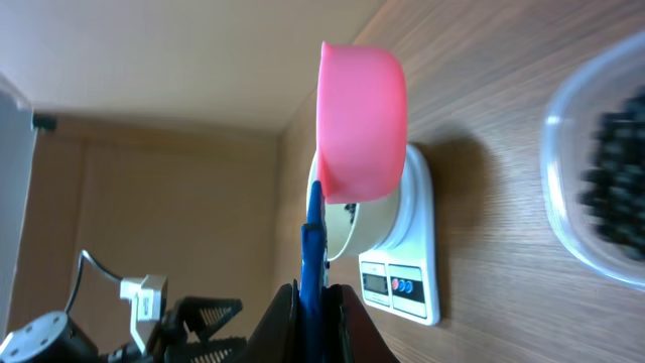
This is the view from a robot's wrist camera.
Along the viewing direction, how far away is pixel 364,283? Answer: 18.9 in
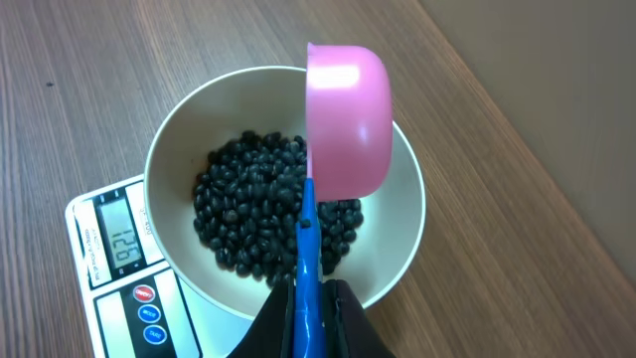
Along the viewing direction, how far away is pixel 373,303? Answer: 6.7 in
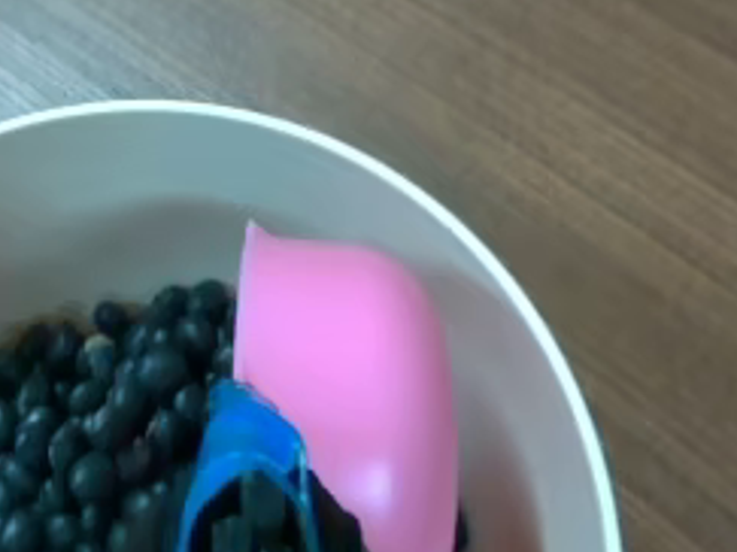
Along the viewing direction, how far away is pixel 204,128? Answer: 7.7 in
